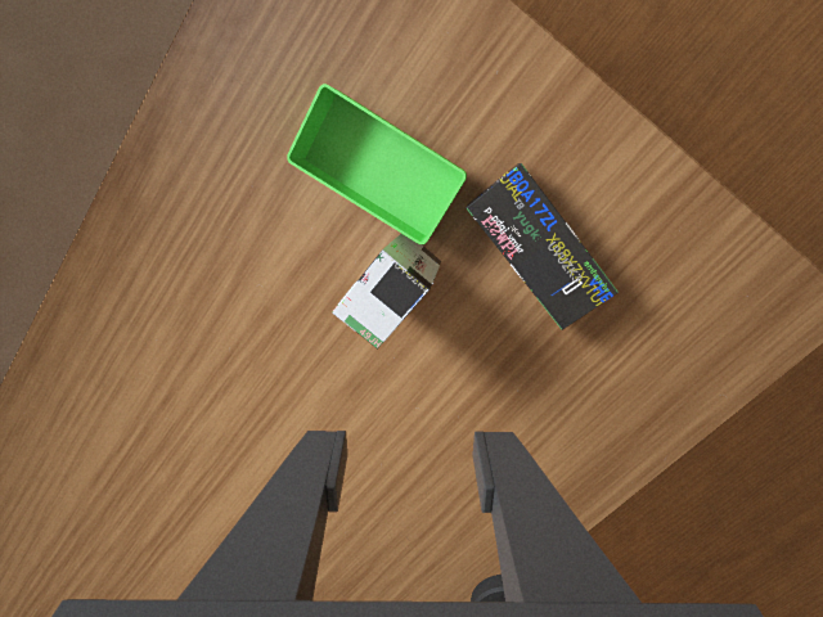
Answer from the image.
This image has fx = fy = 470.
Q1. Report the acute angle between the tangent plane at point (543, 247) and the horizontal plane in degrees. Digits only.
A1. 0

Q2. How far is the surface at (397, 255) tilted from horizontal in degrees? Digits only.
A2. 89

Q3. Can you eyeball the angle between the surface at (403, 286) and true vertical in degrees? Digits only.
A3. 90

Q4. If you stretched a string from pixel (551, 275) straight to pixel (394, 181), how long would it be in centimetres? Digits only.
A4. 16.1

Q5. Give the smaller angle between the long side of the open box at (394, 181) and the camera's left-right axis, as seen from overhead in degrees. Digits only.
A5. 31

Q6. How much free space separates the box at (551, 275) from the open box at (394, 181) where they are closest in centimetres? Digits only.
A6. 1.3

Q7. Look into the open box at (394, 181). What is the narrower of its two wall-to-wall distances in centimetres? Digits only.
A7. 6.5

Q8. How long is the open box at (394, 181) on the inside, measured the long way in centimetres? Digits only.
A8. 13.3

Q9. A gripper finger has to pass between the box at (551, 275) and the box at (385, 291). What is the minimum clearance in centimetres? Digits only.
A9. 5.1

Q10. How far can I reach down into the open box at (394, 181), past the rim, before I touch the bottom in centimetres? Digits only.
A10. 3.9

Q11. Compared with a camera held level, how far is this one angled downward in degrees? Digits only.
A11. 71

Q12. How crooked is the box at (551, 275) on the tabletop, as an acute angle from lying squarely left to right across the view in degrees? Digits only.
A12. 50

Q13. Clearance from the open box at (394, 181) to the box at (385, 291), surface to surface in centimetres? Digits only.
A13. 0.4

